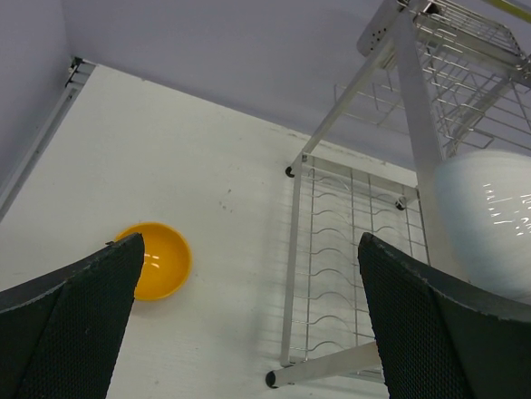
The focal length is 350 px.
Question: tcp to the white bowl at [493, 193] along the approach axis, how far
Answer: 2.7 inches forward.

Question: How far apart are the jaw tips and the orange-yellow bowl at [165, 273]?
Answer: About 15.4 inches straight-line.

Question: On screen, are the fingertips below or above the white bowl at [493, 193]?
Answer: The fingertips appear below the white bowl at [493, 193] in the shot.

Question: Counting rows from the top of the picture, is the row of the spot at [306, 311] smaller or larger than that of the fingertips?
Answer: The row number is larger for the spot at [306, 311].

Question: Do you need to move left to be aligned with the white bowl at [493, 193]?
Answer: No.

